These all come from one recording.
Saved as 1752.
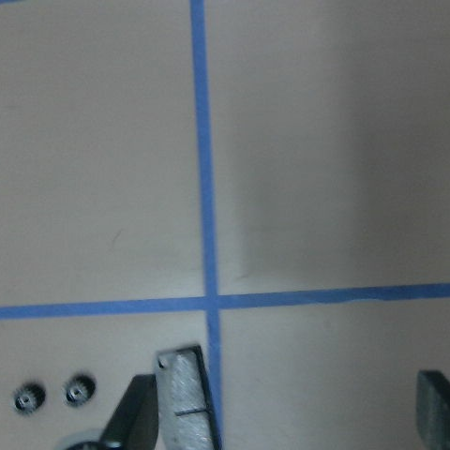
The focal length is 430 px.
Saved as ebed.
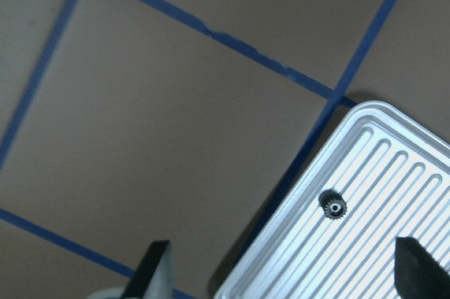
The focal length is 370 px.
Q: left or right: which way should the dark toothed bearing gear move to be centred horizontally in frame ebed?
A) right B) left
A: B
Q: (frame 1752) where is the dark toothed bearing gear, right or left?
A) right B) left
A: B
